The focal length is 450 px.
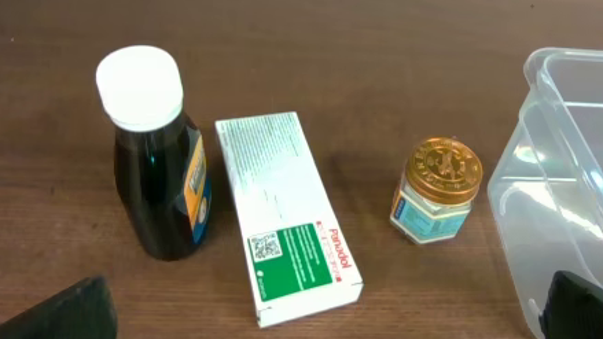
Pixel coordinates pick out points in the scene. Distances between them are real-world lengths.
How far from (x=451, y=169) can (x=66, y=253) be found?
8.10 inches

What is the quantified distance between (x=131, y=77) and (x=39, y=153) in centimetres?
15.2

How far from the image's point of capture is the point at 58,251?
24.5cm

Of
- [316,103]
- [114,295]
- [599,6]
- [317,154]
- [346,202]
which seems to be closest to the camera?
[114,295]

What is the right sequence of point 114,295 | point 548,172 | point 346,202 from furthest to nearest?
1. point 346,202
2. point 114,295
3. point 548,172

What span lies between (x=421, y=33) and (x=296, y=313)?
0.290 meters

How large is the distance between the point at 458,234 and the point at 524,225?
0.039 m

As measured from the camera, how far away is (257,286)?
21.0 centimetres

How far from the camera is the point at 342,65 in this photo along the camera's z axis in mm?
361

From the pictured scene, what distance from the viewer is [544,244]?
0.699 feet

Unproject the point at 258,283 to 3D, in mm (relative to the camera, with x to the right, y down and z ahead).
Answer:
(-19, 52, 210)

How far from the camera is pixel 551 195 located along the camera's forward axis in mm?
203

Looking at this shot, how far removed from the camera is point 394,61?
370 millimetres

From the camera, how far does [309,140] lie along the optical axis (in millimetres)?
305

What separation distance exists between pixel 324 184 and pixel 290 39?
159 mm

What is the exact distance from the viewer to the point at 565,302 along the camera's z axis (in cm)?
8.7

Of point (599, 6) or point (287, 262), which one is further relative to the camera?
point (599, 6)

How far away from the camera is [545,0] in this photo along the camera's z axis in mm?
456

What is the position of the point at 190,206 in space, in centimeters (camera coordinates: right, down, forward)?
(-5.3, 1.8, 22.2)

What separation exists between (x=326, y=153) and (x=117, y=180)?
0.448 feet

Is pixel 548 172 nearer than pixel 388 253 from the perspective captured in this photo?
Yes

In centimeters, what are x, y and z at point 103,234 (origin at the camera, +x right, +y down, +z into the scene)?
(-10.7, 3.5, 25.3)

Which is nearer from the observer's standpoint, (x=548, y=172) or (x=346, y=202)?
(x=548, y=172)
